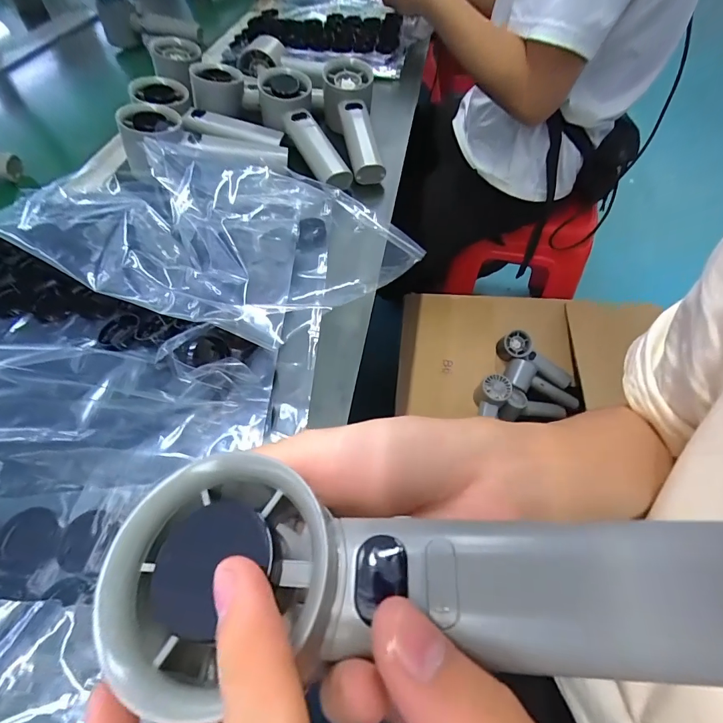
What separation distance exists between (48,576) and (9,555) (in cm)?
2.7

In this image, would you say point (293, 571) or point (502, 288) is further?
point (502, 288)

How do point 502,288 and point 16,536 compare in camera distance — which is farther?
point 502,288

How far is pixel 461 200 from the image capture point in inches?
29.16

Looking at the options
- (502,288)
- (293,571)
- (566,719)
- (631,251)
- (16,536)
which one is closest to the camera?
(293,571)

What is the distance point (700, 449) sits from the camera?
0.733ft

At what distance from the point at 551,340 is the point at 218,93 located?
754mm

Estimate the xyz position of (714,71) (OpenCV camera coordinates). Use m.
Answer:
(0.545, -0.448, 0.622)

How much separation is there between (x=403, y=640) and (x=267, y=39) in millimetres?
702

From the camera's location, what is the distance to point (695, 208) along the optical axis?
80.2 cm

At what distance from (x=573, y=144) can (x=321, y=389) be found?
2.165 ft

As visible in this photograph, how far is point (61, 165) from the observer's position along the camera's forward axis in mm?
1136

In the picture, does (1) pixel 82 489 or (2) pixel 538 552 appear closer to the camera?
(2) pixel 538 552

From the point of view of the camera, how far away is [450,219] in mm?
774

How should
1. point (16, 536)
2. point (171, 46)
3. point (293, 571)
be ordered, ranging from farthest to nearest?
point (171, 46)
point (16, 536)
point (293, 571)

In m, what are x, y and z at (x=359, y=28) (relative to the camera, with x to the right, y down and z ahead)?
(-0.004, -0.534, 0.646)

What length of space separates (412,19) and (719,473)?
0.748 metres

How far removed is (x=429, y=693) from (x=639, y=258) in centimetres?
100.8

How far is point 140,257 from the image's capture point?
0.935ft

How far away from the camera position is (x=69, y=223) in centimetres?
34.5

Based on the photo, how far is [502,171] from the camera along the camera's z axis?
69.8 cm

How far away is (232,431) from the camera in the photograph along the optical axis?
25.2cm

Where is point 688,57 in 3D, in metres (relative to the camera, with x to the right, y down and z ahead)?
(0.483, -0.448, 0.595)
